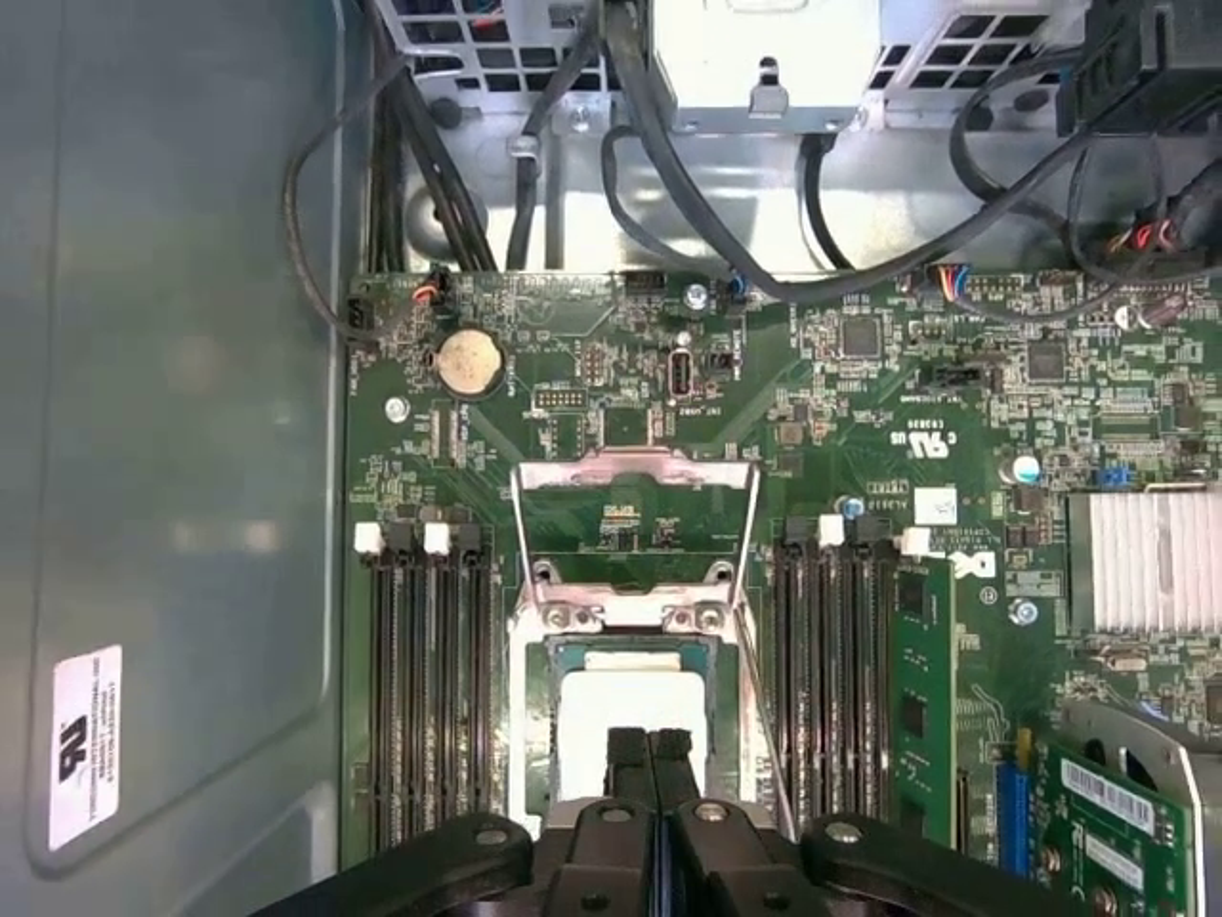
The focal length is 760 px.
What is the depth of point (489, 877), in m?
0.100
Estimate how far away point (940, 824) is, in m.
0.201
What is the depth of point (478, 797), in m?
0.231
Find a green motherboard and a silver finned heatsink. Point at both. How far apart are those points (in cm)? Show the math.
Green motherboard: pixel (927, 447), depth ≈ 23.6 cm
Silver finned heatsink: pixel (1142, 549), depth ≈ 22.4 cm
Gap across the image ≈ 6.8 cm
Depth gap = 23.6 − 22.4 = 1.2 cm
Straight-line distance = √(gap across the image² + depth gap²) = √(6.8² + 1.2²) = 6.9 cm
